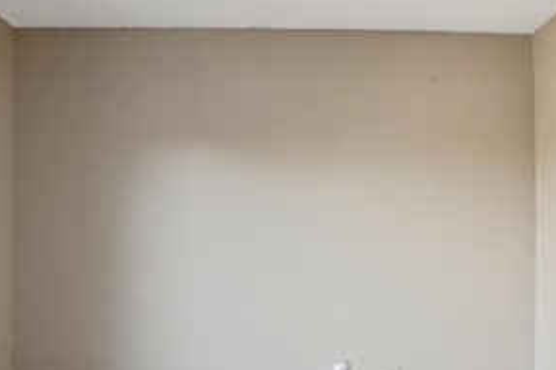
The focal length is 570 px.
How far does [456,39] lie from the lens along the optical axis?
369 centimetres

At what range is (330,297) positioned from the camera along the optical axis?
3.46 metres

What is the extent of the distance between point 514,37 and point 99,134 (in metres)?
2.65

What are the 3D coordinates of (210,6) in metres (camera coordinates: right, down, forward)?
(-0.37, -0.97, 3.35)

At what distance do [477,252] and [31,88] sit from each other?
294cm

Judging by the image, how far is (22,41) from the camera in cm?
370

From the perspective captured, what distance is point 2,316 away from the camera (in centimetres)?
334

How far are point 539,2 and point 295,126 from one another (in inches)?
59.2

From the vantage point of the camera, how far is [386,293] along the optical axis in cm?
346

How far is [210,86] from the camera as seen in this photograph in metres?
3.64

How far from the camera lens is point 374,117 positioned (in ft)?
11.9

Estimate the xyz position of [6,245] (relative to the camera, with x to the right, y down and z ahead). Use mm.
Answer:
(-1640, 376, 3456)

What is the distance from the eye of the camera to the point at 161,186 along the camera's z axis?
3.56 metres

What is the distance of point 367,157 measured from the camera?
3.58 meters

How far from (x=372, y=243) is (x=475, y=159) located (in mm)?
824

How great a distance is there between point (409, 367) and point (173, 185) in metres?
1.85

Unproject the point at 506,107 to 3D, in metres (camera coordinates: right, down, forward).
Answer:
(1.43, -0.46, 3.63)

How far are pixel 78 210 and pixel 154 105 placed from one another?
31.4 inches
